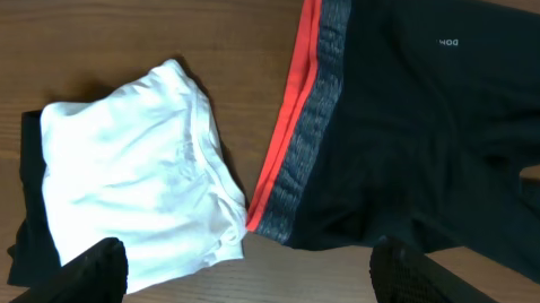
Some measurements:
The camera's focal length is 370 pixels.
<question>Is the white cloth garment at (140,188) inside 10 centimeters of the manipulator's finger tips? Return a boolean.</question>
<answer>false</answer>
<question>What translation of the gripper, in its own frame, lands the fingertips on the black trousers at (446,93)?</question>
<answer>24.2 centimeters right; 9.0 centimeters down; 35.1 centimeters forward</answer>
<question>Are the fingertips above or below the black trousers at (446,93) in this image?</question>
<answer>below</answer>
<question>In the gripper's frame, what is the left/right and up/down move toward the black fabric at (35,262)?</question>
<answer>23.4 centimeters left; 23.7 centimeters down</answer>
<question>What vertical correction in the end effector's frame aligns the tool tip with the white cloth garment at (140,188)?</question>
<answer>15.7 centimeters down</answer>
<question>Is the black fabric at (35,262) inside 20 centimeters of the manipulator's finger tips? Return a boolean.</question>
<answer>false</answer>
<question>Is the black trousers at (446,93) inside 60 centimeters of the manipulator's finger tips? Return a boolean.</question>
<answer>true</answer>
